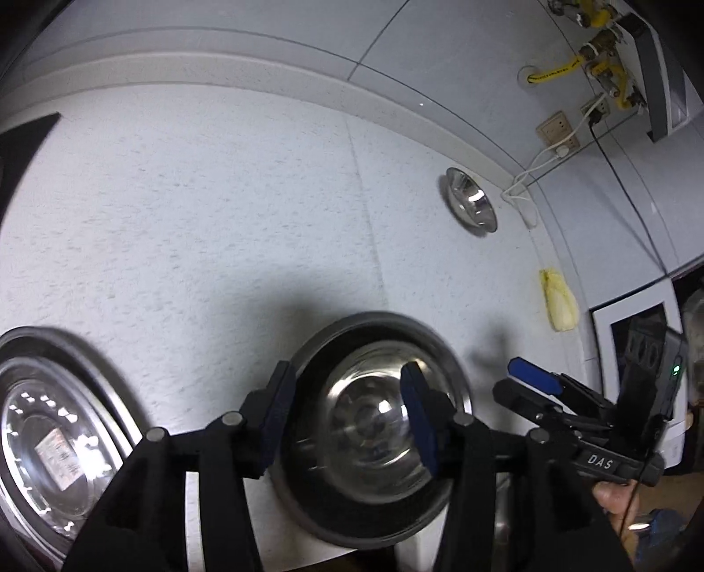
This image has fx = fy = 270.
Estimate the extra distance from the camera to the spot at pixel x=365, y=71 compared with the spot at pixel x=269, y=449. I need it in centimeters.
23.5
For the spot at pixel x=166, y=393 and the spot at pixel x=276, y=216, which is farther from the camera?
spot at pixel x=276, y=216
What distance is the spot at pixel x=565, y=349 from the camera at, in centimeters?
51.2
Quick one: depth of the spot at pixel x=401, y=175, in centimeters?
36.4
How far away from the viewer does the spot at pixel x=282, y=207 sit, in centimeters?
24.4
